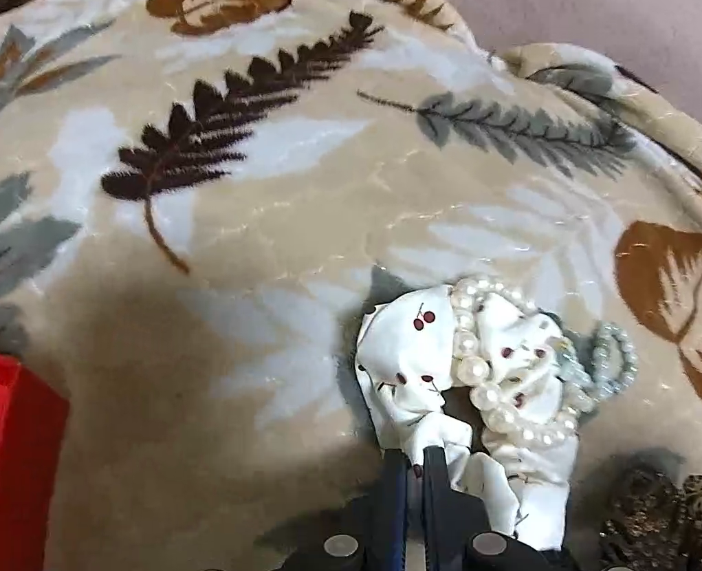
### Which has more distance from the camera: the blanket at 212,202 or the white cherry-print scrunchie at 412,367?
the blanket

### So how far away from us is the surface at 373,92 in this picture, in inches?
8.6 in

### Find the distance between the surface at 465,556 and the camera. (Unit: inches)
2.6 in

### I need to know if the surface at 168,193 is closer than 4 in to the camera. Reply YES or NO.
NO

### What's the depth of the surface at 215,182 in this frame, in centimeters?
17.0 cm

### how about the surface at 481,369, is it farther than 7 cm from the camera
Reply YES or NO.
YES

